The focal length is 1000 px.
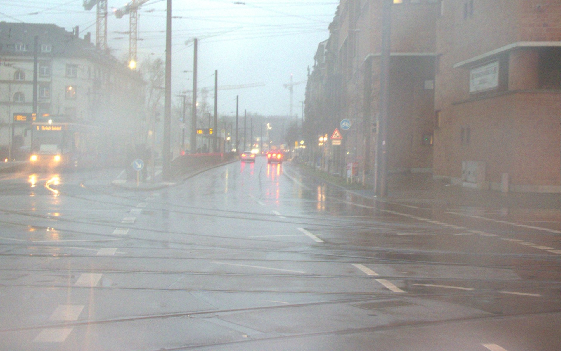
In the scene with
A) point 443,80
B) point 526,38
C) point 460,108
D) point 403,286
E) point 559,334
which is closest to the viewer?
point 559,334

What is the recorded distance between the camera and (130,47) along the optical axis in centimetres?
3662

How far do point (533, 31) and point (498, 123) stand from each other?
579cm

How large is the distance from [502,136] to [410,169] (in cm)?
2768

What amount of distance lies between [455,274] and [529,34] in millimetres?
32644

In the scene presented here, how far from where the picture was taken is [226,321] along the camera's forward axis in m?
9.37

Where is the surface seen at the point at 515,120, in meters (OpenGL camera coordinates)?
(10.71, 2.32, -45.21)

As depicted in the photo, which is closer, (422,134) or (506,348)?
(506,348)

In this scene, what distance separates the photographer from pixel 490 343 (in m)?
8.25

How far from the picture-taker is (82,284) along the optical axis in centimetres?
1166

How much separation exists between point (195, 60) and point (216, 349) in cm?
2954

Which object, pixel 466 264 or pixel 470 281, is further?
pixel 466 264

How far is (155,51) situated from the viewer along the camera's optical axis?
121 ft

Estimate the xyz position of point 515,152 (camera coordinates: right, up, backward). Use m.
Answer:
(10.64, 0.85, -45.00)

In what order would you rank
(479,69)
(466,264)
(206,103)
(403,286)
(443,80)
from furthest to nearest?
1. (443,80)
2. (479,69)
3. (206,103)
4. (466,264)
5. (403,286)

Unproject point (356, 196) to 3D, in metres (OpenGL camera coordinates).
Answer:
(4.47, -1.40, -57.49)

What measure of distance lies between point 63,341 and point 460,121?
2051 inches

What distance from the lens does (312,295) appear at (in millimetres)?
11089

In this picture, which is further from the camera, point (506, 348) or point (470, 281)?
point (470, 281)

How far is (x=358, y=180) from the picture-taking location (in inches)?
2263

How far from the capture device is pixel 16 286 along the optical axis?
1137 centimetres

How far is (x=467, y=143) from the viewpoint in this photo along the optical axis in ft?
178

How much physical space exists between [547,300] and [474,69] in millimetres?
44401
